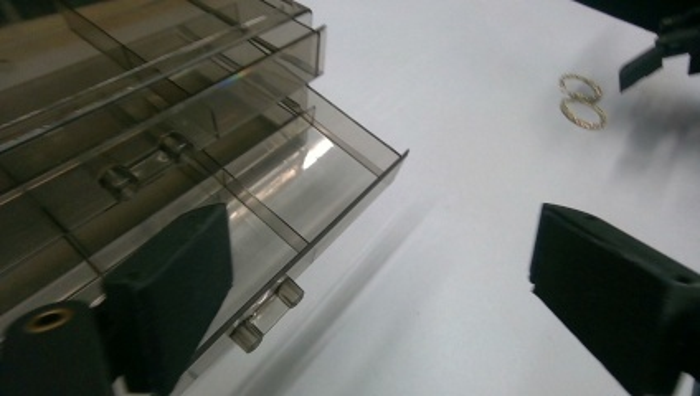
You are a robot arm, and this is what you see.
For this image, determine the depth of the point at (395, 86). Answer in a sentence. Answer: The picture puts the point at (395, 86) at a depth of 13.4 inches.
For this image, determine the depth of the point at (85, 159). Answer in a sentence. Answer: The picture puts the point at (85, 159) at a depth of 5.0 inches.
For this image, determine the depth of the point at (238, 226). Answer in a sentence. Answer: The picture puts the point at (238, 226) at a depth of 9.1 inches.
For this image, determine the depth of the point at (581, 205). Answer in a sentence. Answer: The picture puts the point at (581, 205) at a depth of 11.1 inches.
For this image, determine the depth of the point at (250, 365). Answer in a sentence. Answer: The picture puts the point at (250, 365) at a depth of 7.3 inches.
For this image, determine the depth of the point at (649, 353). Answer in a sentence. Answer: The picture puts the point at (649, 353) at a depth of 2.4 inches.
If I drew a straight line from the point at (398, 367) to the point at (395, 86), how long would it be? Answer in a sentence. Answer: The 3D distance between the point at (398, 367) and the point at (395, 86) comes to 9.7 inches.
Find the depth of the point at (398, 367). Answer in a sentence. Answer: The range from the camera to the point at (398, 367) is 7.6 inches.
